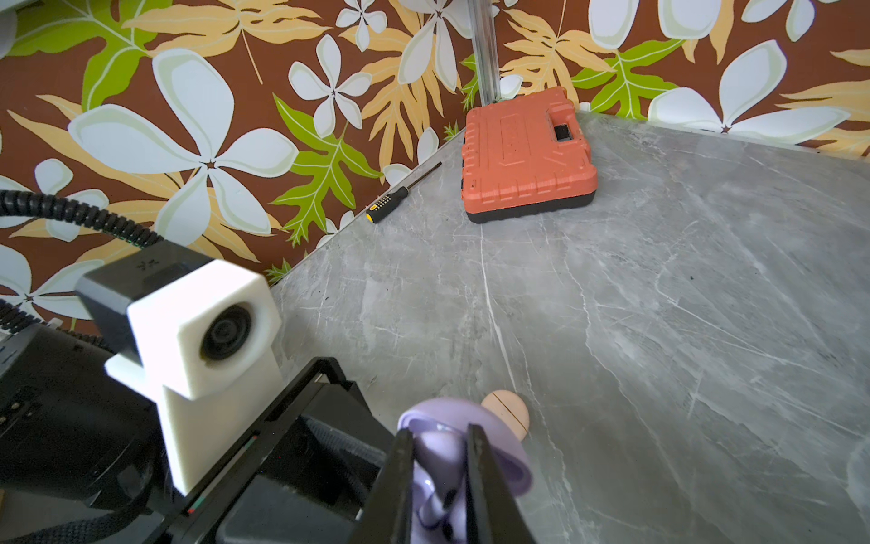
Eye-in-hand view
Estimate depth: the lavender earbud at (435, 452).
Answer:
The depth is 9.9 centimetres.
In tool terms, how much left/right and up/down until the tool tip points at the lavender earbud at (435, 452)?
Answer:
The offset is 0.0 centimetres right and 0.6 centimetres down.
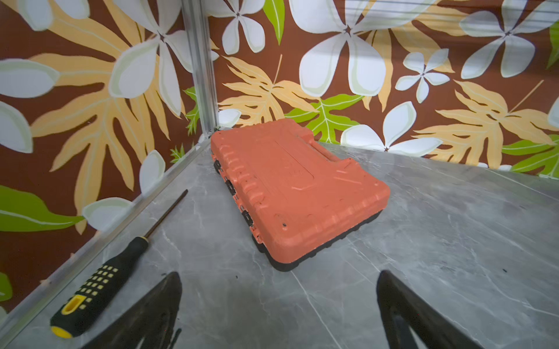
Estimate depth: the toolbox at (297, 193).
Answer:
The depth is 25.2 centimetres.
